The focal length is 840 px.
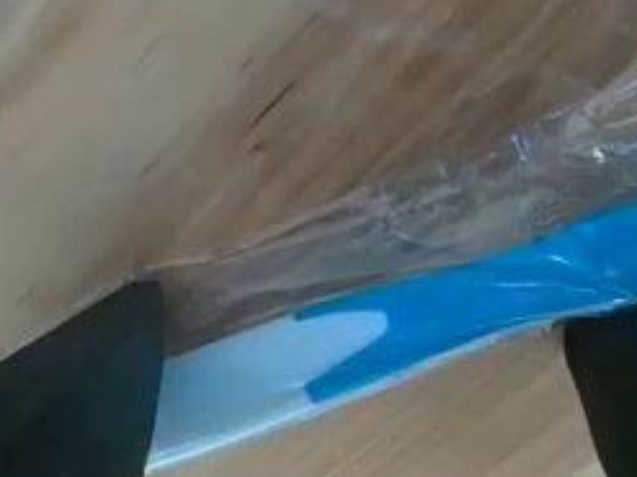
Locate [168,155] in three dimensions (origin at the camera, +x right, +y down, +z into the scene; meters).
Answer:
(-0.018, -0.010, 0.098)

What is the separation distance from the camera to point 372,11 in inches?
3.54

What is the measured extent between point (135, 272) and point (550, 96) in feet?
0.180

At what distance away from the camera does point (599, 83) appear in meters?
0.094

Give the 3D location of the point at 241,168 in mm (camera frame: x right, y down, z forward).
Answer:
(-9, -8, 99)

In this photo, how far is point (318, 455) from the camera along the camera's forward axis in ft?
0.395

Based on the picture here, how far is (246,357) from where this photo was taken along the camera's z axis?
4.15 inches

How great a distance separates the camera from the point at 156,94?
95 mm

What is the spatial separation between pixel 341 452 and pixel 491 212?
1.65 inches

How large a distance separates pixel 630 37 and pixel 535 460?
0.200 feet

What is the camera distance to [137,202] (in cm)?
10.1

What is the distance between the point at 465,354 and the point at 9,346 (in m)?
0.060

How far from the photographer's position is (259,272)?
0.344 feet

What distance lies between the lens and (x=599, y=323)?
0.101m
